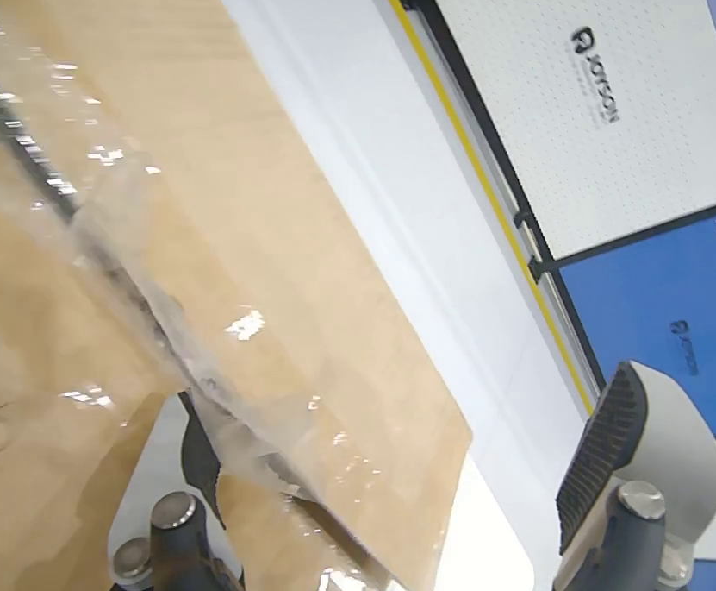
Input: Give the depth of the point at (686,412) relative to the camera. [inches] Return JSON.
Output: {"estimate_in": 2.9}
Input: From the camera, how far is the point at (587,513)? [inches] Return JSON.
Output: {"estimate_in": 3.0}
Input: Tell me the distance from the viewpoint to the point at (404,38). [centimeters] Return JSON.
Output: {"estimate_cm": 186.2}
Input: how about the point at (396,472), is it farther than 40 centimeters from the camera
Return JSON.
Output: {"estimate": false}
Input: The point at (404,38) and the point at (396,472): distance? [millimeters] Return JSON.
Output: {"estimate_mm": 2042}
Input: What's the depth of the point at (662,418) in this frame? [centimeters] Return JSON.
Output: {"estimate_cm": 7.3}
